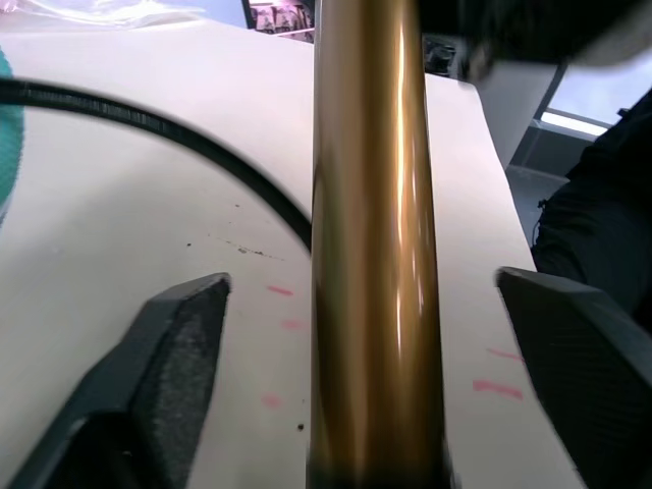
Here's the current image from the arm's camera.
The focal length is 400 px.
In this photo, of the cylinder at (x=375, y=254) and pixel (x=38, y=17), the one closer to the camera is the cylinder at (x=375, y=254).
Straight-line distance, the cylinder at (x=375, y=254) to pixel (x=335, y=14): 5.9 cm.
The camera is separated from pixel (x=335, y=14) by 9.6 cm.
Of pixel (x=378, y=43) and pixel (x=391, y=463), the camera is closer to pixel (x=391, y=463).
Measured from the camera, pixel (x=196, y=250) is 19.0 cm away.
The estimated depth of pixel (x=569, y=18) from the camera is 10.2 cm.
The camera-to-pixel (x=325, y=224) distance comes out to 9.0 cm.
